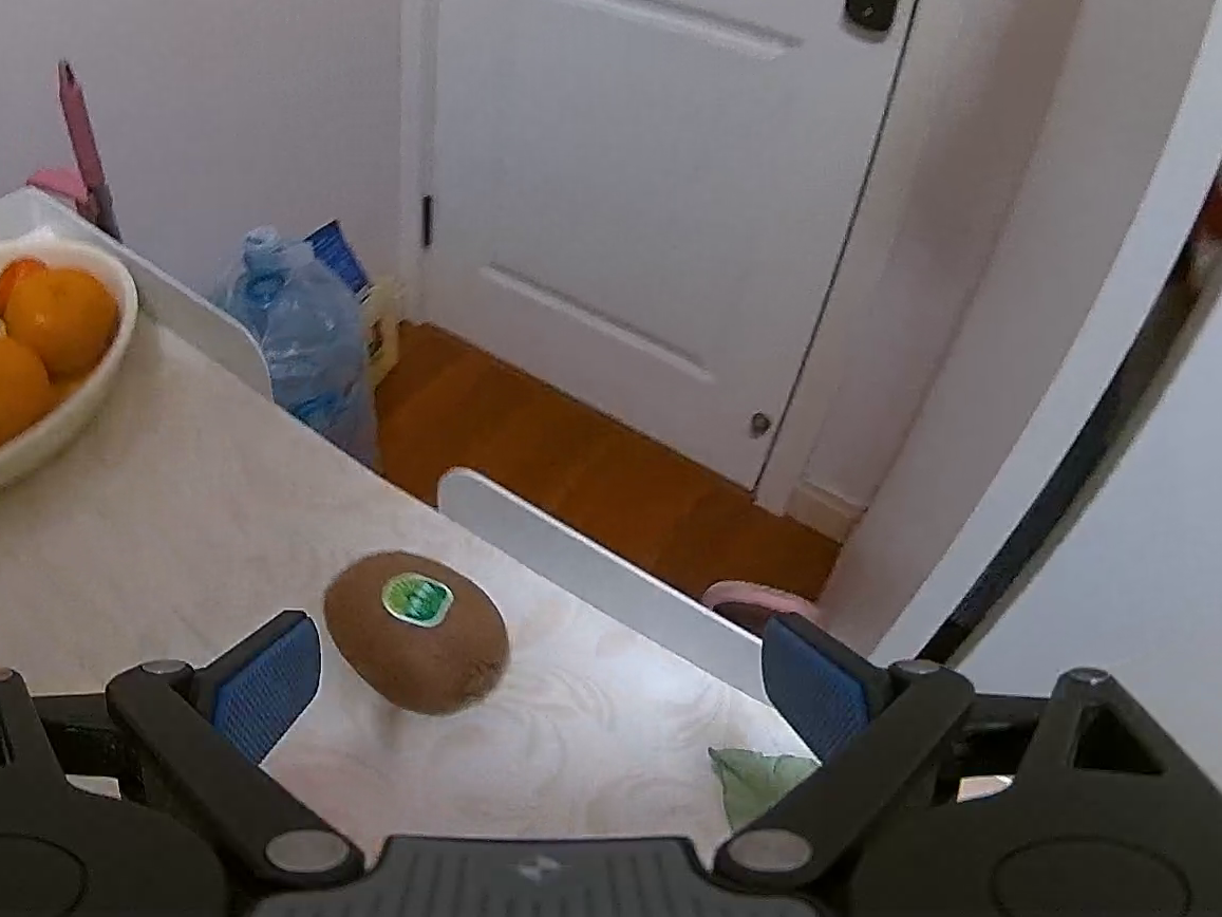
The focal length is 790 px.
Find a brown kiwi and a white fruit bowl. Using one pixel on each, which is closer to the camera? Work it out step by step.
Brown kiwi: pixel (433, 656), depth ≈ 23.3 cm
White fruit bowl: pixel (40, 442), depth ≈ 28.3 cm
Comparison: 23.3 < 28.3
Closer: brown kiwi
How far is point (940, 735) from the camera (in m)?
0.072
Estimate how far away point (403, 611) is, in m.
0.238
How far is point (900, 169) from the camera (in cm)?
90.4
